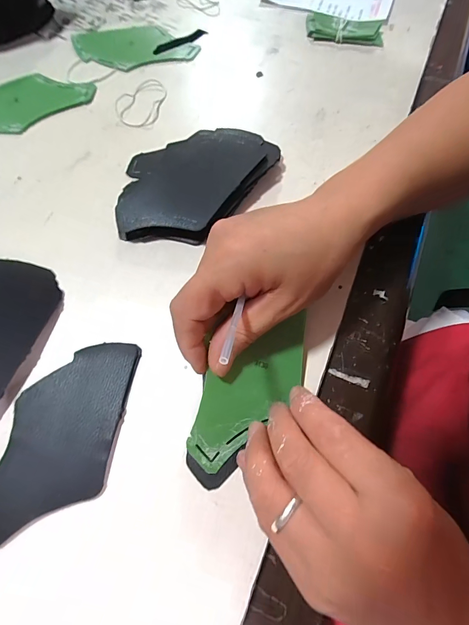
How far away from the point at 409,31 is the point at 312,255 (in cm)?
35.6

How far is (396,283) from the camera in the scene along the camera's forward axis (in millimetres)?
266

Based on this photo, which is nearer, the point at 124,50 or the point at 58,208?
the point at 58,208

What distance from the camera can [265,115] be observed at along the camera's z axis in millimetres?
337

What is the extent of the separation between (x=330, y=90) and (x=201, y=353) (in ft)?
0.960

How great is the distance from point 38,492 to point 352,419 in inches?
7.82

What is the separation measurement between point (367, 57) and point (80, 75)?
0.294 m

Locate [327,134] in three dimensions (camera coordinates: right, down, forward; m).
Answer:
(0.086, -0.163, 0.322)

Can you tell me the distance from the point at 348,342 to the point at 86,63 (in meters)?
0.385

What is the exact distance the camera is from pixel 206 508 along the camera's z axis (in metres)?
0.207

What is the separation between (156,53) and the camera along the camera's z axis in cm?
36.5

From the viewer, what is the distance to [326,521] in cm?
15.2

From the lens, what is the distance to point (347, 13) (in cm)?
39.5

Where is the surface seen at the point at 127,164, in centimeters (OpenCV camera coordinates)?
(-9.4, -13.1, 31.1)

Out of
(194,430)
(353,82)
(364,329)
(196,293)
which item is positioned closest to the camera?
(196,293)

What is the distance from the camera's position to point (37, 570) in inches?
7.72

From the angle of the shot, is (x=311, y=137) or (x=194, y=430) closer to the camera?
(x=194, y=430)

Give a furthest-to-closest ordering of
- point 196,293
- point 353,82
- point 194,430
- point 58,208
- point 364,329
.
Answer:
1. point 353,82
2. point 58,208
3. point 364,329
4. point 194,430
5. point 196,293

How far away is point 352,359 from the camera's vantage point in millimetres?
248

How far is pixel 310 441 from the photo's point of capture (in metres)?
0.173

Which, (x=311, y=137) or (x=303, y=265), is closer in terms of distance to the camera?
(x=303, y=265)

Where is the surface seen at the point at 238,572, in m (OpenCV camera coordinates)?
(0.002, 0.144, 0.194)

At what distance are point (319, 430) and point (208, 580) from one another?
11.0cm
